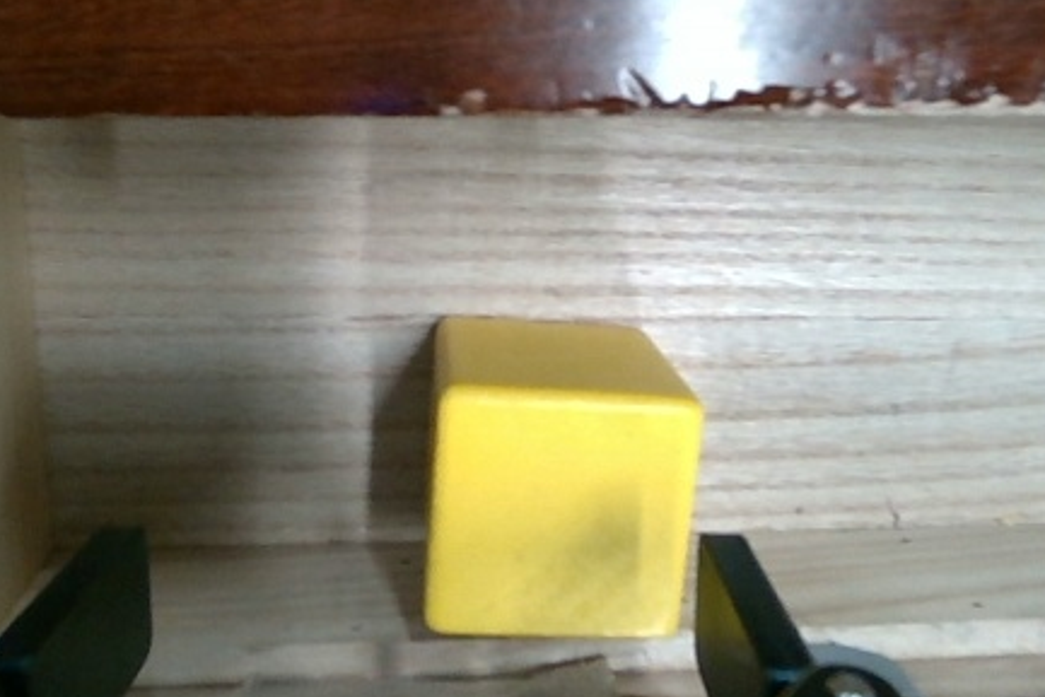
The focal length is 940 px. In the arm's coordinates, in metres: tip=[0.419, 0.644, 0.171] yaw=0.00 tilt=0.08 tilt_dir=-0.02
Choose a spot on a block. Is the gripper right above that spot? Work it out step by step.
Block: pixel (565, 473)
Spot straight below the gripper: (430, 527)
Error right in the picture ≈ 0.026 m
Error up in the picture ≈ 0.010 m
Picture right, in the arm's axes = (cos(yaw), sin(yaw)) = (cos(0.00), sin(0.00)) = (1.000, 0.000)
Picture up, in the arm's axes = (-sin(yaw), cos(yaw)) = (0.000, 1.000)
Move = error right · picture right + error up · picture up = 0.026 · (1.000, 0.000) + 0.010 · (0.000, 1.000) = (0.026, 0.010) m
New position = tip + move = (0.419, 0.644) + (0.026, 0.010) = (0.445, 0.654) m
Length of the move = √(0.026² + 0.010²) = 0.028 m
Lined up (within 0.02 m)? 0.028 ≥ 0.02, so no
